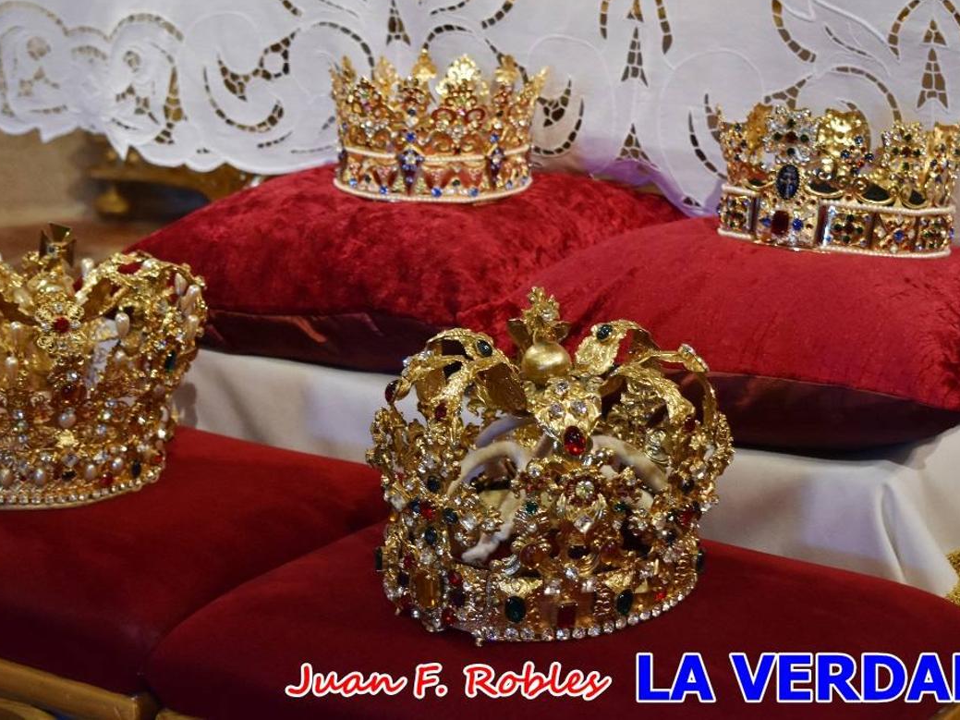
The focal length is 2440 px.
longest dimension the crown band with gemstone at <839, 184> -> 0.16 m.
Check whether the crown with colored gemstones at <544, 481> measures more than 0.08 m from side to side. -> Yes.
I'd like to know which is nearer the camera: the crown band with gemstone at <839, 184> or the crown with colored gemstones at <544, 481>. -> The crown with colored gemstones.
